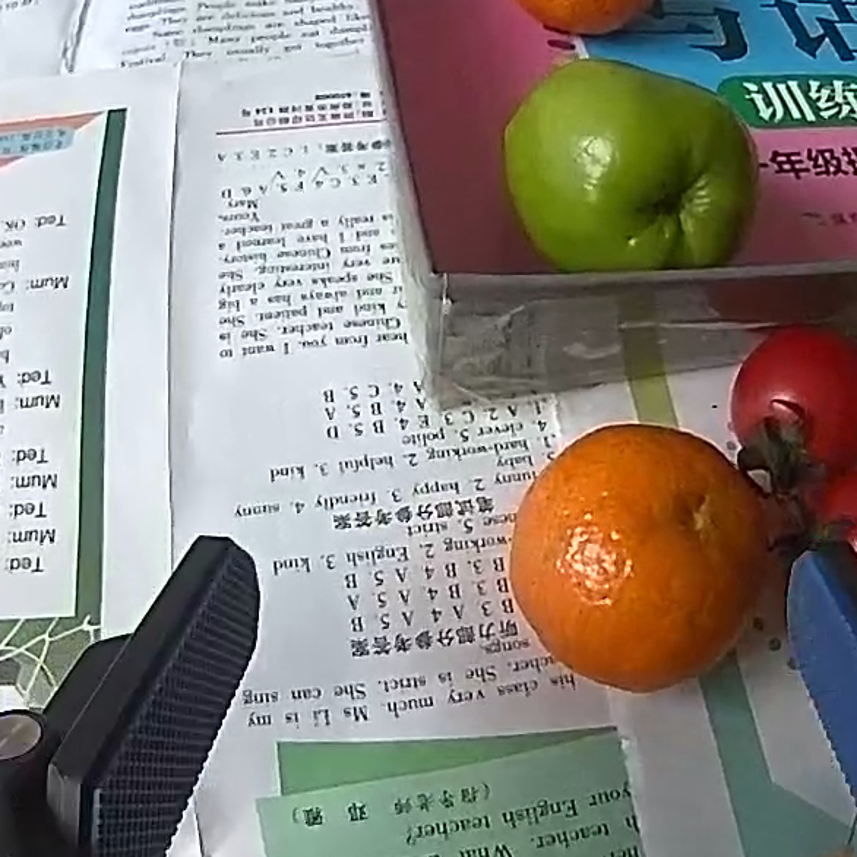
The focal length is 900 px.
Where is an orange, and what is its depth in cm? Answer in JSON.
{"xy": [642, 559], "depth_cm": 12.5}
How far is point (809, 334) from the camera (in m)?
0.164
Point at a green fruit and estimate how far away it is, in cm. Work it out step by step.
Pixel: (626, 170)
Edges: (505, 165), (755, 165)
Size in the image = 755 − 505 = 250 px
True size ≈ 4.3 cm
Depth = focal length × true size / size in the image = 900 × 4.3 / 250 = 15.5 cm
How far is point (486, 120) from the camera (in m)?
0.202
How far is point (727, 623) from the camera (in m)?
0.127
